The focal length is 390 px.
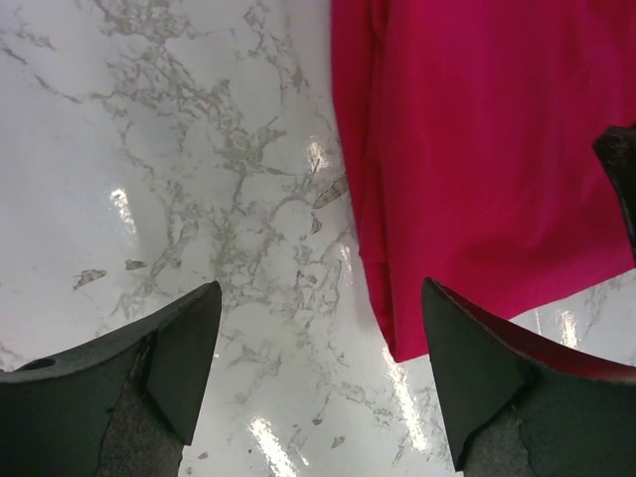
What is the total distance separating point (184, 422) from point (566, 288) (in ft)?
0.729

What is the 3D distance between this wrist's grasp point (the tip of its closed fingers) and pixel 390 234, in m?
0.060

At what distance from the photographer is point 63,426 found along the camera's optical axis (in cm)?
6.0

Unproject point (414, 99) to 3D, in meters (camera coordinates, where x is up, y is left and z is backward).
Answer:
(0.060, -0.039, -0.166)

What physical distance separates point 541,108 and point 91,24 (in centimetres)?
21.2

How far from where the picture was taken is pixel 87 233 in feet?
0.577

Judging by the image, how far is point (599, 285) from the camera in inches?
11.86

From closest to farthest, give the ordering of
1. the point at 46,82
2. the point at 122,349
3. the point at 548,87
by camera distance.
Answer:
the point at 122,349, the point at 46,82, the point at 548,87

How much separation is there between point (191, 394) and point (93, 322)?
0.102 metres

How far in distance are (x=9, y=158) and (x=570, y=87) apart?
0.886 ft

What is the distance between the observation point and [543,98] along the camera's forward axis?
199mm

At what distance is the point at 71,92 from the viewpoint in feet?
0.524

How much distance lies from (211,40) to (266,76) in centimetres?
2.8

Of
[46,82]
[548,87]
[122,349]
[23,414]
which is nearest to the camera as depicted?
[23,414]

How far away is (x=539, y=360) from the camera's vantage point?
0.244 feet

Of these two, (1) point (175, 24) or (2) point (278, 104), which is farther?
(2) point (278, 104)

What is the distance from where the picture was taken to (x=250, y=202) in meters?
0.196

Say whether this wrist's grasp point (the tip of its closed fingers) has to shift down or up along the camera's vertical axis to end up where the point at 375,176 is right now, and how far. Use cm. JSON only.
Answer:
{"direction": "up", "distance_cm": 5.1}

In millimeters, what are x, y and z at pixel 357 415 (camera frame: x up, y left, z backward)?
(-117, -22, -257)

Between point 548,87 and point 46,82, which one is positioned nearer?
point 46,82

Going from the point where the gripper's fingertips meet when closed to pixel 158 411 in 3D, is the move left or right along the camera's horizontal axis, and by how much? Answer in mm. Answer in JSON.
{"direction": "left", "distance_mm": 38}

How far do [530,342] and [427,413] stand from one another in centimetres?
21.9

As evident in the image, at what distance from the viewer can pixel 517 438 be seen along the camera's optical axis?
7.5 cm

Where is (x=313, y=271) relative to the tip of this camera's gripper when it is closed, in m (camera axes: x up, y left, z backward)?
(0.001, 0.004, -0.069)

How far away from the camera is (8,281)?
17.1 cm

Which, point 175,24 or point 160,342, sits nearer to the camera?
point 160,342

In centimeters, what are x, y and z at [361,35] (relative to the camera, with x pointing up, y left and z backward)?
(9.2, -1.7, -17.4)
